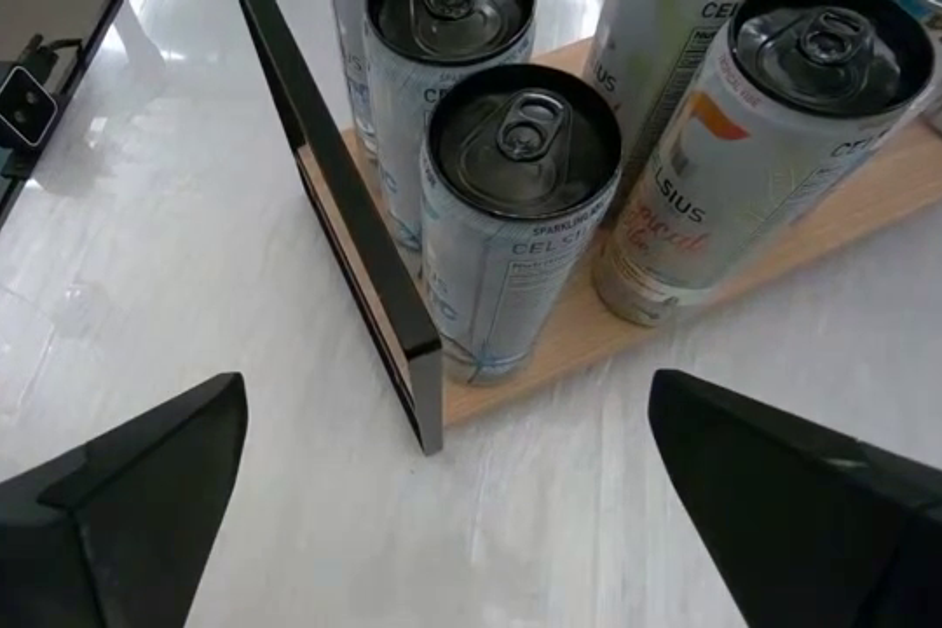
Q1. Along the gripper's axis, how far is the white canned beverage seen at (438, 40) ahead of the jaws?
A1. It's 3.9 inches.

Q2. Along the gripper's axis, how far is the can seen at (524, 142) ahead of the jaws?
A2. It's 2.7 inches.

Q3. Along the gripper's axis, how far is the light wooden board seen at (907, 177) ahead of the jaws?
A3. It's 9.2 inches.

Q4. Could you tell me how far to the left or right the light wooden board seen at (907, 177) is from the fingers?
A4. 11.1 inches right.

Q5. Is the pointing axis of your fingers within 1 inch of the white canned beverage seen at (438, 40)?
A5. no

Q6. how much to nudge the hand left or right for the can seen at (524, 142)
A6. Approximately 1.0 inches right.

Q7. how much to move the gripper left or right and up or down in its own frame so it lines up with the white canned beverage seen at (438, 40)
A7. You'd move 0.1 inches right and 2.9 inches up.

